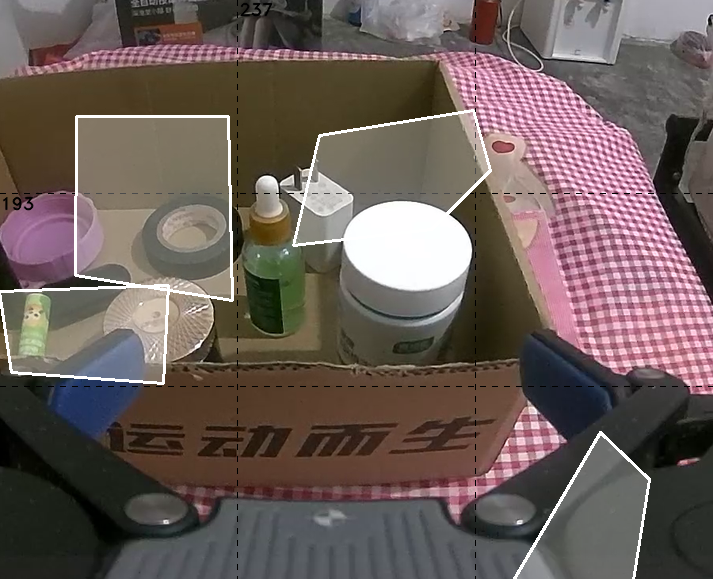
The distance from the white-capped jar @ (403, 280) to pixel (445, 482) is 12 cm.
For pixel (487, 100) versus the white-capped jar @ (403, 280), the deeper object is pixel (487, 100).
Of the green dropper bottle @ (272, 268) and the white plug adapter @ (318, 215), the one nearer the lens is the green dropper bottle.
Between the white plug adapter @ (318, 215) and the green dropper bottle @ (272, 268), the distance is 6 cm.
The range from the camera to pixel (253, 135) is 37 cm.
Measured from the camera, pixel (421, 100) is 36 cm away.
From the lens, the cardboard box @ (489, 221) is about 26 cm away.
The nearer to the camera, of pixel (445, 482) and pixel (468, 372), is pixel (468, 372).
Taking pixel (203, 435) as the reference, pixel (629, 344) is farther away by 12 cm.
